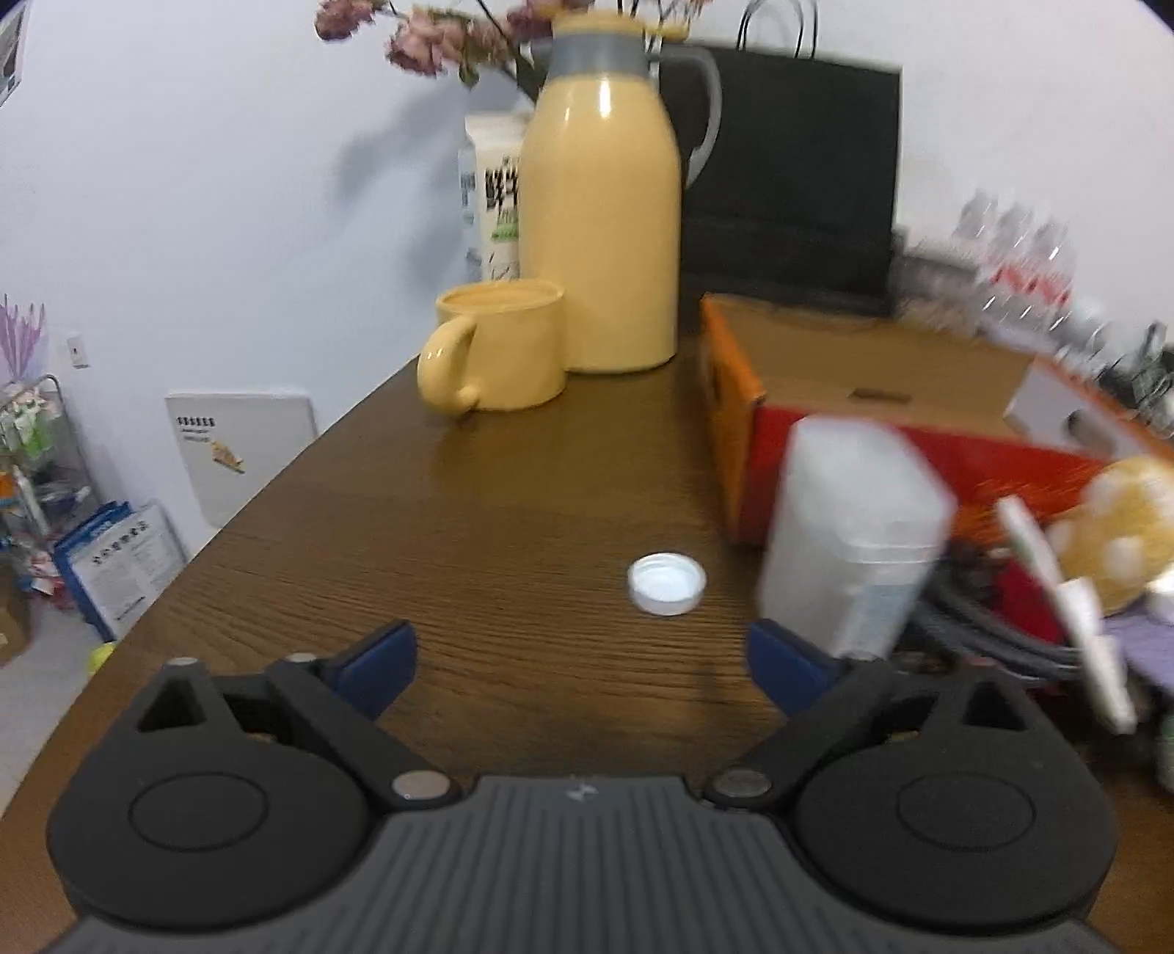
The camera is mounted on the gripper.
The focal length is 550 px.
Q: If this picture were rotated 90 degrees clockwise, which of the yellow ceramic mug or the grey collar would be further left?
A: The yellow ceramic mug
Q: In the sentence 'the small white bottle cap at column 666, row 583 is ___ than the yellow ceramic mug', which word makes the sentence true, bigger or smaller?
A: Smaller
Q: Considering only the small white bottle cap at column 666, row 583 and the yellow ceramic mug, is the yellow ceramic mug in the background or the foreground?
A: The background
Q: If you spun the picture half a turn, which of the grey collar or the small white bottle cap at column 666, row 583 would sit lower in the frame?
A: The grey collar
